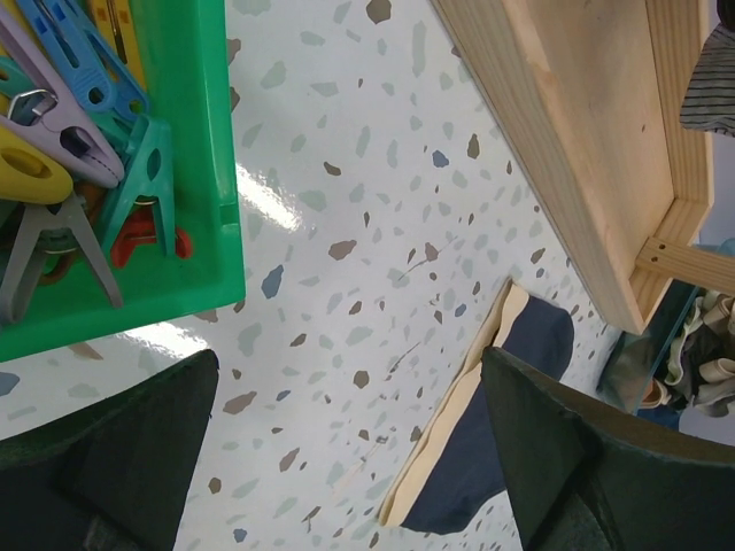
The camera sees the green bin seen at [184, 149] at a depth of 16.0 centimetres.
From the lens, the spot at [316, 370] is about 31.9 centimetres away.
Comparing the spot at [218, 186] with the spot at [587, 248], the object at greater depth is the spot at [587, 248].
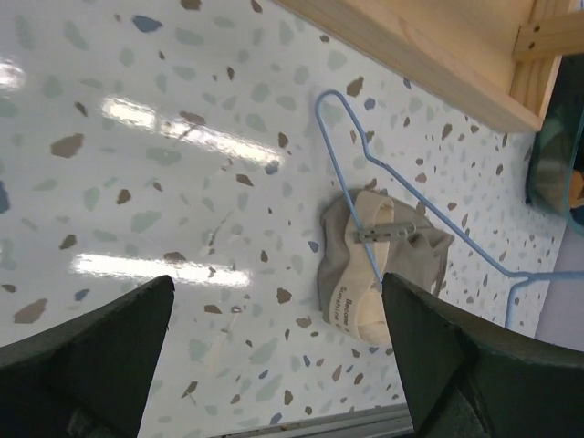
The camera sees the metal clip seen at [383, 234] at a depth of 31.3 centimetres.
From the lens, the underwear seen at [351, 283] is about 34.4 centimetres away.
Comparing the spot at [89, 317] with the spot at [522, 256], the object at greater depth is the spot at [522, 256].
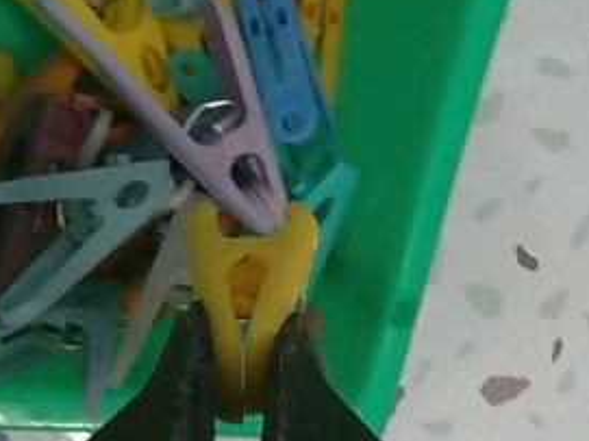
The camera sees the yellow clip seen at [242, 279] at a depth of 14.5 centimetres.
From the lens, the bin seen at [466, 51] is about 19.1 centimetres away.
